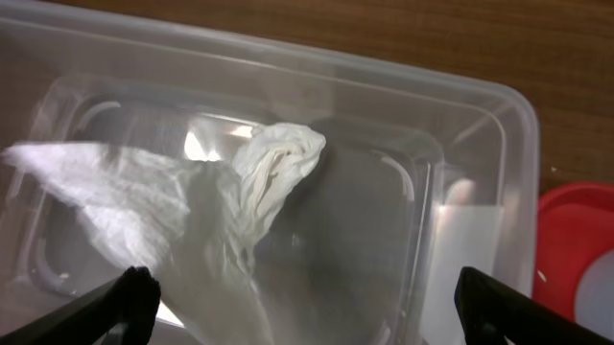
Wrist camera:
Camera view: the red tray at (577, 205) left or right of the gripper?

Right.

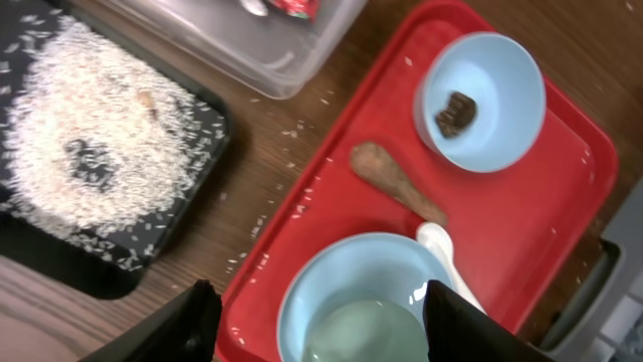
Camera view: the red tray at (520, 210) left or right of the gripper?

Right.

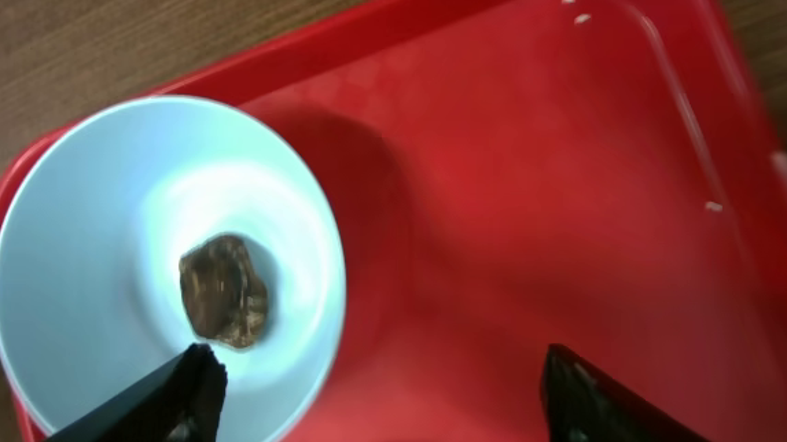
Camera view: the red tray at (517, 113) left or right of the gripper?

Right.

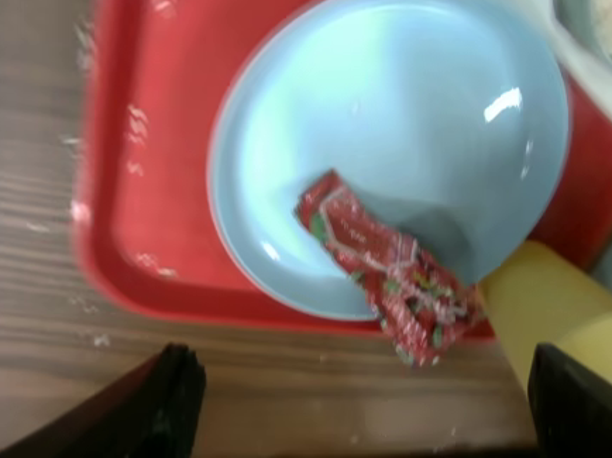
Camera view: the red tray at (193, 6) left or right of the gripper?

Left.

